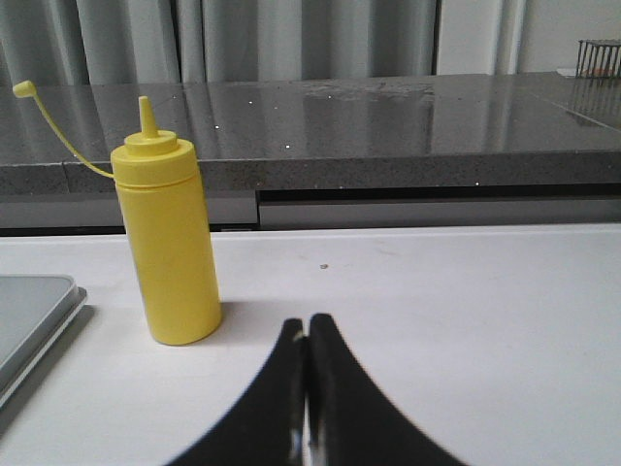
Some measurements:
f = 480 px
From this vantage point, how far off is pixel column 215, row 49?
(A) 109.0 cm
(B) 231.8 cm
(C) 338.0 cm
(D) 159.0 cm
A
From where the camera is, is pixel column 126, row 392 the more distant one compared to pixel column 322, row 54?
(A) No
(B) Yes
A
What is the distance between the camera and pixel column 558, row 219?
(A) 58.9 cm
(B) 26.9 cm
A
What is the depth value of pixel column 484, row 264?
(A) 50.4 cm
(B) 31.2 cm
A
Need the closer of pixel column 513, row 220 and pixel column 408, row 55 to the camera.
(A) pixel column 408, row 55
(B) pixel column 513, row 220
B
Compute the norm of the vector from pixel column 126, row 392 to pixel column 408, row 55.
(A) 39.9 cm
(B) 62.8 cm
(C) 98.7 cm
C
Calculate the distance from pixel column 558, row 219 to pixel column 215, row 49.
(A) 81.6 cm
(B) 177.1 cm
A
Taking depth into account, what's the distance between pixel column 513, row 220 and pixel column 484, row 264?
(A) 23.9 cm
(B) 6.2 cm
(C) 47.1 cm
(D) 12.1 cm
D
